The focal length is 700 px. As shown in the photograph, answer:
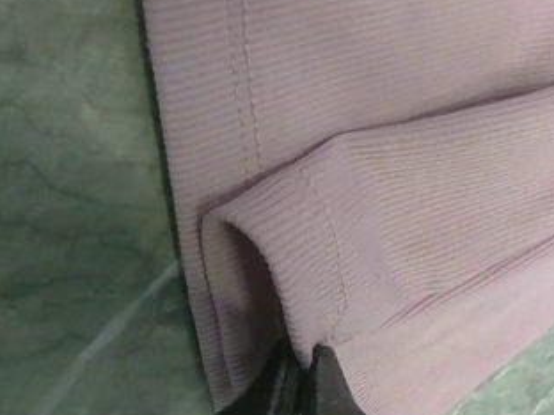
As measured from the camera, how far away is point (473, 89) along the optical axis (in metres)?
0.16

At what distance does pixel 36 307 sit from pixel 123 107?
0.128ft

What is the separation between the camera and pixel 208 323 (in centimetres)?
14.7

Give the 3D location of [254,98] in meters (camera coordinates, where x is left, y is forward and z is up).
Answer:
(0.004, 0.131, 0.020)

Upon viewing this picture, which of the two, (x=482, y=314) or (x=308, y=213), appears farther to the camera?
(x=482, y=314)

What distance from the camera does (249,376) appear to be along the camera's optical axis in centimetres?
15.7

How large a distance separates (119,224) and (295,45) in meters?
0.05

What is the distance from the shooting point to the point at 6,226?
11.7 cm

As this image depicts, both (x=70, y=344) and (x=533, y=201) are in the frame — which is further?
(x=533, y=201)

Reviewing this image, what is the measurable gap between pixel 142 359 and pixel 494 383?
13.9 centimetres

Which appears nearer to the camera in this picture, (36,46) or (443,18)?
(36,46)

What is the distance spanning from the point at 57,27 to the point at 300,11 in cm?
4.3

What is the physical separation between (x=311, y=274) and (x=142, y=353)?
3.8 cm

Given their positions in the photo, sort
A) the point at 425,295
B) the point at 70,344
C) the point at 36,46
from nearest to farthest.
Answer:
the point at 36,46 → the point at 70,344 → the point at 425,295

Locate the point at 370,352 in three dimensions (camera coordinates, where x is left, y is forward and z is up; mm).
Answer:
(-24, 174, -37)

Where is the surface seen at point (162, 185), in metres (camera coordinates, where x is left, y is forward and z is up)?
(0.020, 0.129, 0.004)

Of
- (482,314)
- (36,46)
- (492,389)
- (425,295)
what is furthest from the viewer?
(492,389)

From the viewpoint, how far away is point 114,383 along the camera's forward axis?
14.2 centimetres

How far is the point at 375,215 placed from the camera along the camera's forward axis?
0.15 m

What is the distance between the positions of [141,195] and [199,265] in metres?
0.02

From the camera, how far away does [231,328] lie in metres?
0.15

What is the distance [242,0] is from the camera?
0.12m

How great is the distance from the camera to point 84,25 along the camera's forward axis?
110mm
